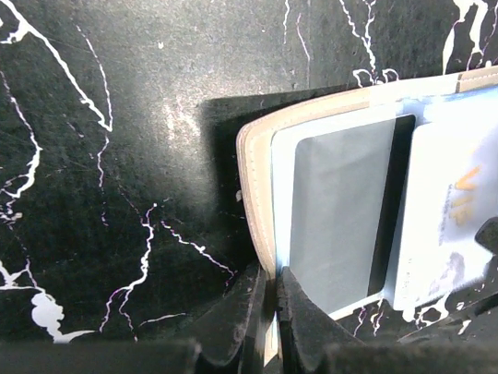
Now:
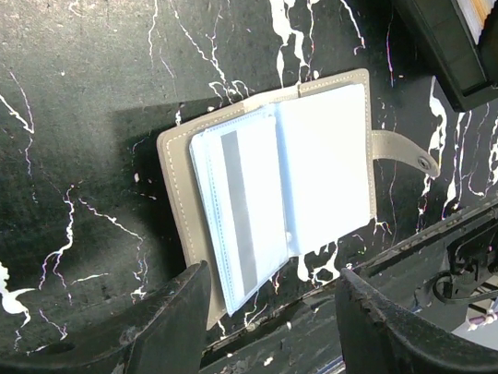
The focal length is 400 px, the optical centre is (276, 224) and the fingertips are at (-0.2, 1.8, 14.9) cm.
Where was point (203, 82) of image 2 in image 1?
[346, 69]
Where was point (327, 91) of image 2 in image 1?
[491, 89]
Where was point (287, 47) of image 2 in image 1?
[462, 24]
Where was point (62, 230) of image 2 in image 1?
[135, 261]
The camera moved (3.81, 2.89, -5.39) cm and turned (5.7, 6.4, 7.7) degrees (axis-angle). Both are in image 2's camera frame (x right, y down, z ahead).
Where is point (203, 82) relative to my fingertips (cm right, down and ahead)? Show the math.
Match in image 1: (346, 69)
Lens distortion: small
With the camera's turn undone = (346, 69) rotated by (-5.7, -6.4, -7.7) degrees = (281, 110)
Parallax in x = 281 − 203 = 78 px
Pixels from centre = 281 − 276 = 5 px
Depth = (focal length × move right − pixels from centre × move ahead) / parallax = (400 × 3.81 − 5 × (-5.39)) / 78 = (1524 − (-26.95)) / 78 = 1550.95 / 78 = 19.9 cm
Right of the camera = (x − centre x) × depth / focal length = (203 − 276) × 19.9 / 400 = -3.6 cm
Down from the camera = (y − centre y) × depth / focal length = (82 − 224) × 19.9 / 400 = -7.1 cm
Offset = (right, down, depth) − fingertips = (-3.6, -7.1, 19.9) − (-0.2, 1.8, 14.9) = (-3.4, -8.9, 5.0) cm
Between the fingers? no
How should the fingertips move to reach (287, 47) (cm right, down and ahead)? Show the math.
Match in image 1: (462, 24)
Lens distortion: small
With the camera's turn undone = (462, 24) rotated by (-5.7, -6.4, -7.7) degrees = (380, 60)
Parallax in x = 380 − 287 = 93 px
Pixels from centre = 380 − 276 = 104 px
Depth = (focal length × move right − pixels from centre × move ahead) / parallax = (400 × 3.81 − 104 × (-5.39)) / 93 = (1524 − (-560.56)) / 93 = 2084.56 / 93 = 22.4 cm
Right of the camera = (x − centre x) × depth / focal length = (287 − 276) × 22.4 / 400 = 0.6 cm
Down from the camera = (y − centre y) × depth / focal length = (47 − 224) × 22.4 / 400 = -9.9 cm
Offset = (right, down, depth) − fingertips = (0.6, -9.9, 22.4) − (-0.2, 1.8, 14.9) = (0.8, -11.7, 7.5) cm
Between the fingers? no
